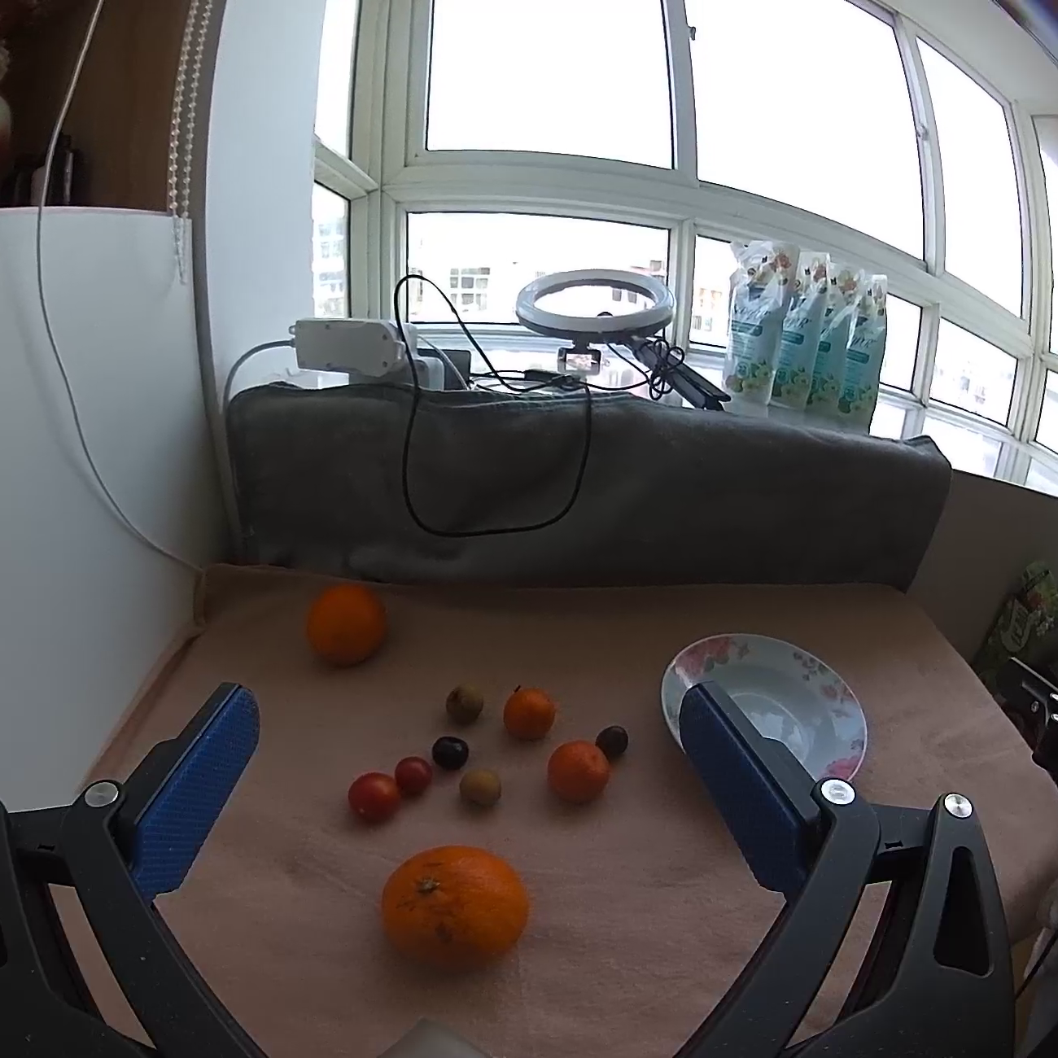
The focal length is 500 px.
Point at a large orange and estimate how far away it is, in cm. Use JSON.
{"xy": [347, 618], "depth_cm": 39.2}
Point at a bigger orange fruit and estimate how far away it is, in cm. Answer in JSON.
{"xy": [455, 905], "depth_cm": 18.5}
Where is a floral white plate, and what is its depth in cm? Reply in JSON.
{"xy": [798, 703], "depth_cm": 33.6}
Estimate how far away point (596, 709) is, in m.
0.362
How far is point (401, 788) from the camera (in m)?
0.294
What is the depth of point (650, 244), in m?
0.995
